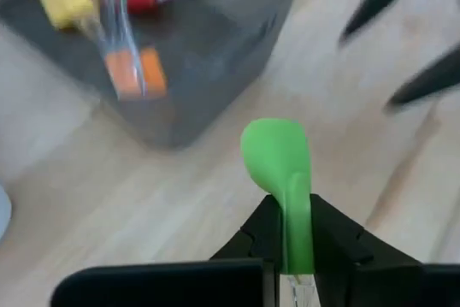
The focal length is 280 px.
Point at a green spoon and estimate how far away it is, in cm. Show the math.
Position in the image: (274, 144)
Endpoints: (267, 119), (303, 274)
Span in pixels = sqrt((303 - 267)^2 + (274 - 119)^2) = 159 px
Actual span ≈ 5.5 cm
Distance from the camera = focal length * actual span / span in pixels = 280 * 5.5 / 159 = 9.7 cm
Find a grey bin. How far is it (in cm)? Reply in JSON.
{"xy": [211, 37], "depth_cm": 21.4}
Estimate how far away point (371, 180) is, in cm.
19.2
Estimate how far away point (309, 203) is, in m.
0.095
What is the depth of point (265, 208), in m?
0.092
